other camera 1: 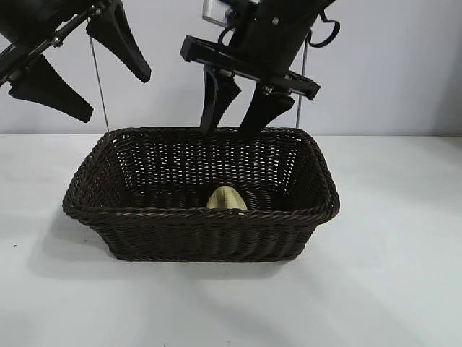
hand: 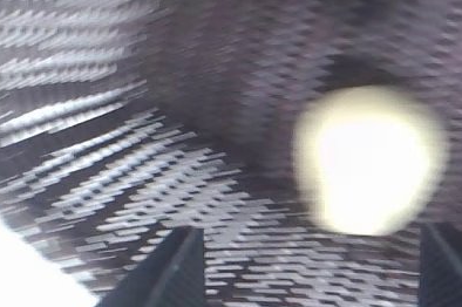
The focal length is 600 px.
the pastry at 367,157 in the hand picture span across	7cm
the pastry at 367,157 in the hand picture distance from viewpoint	26cm
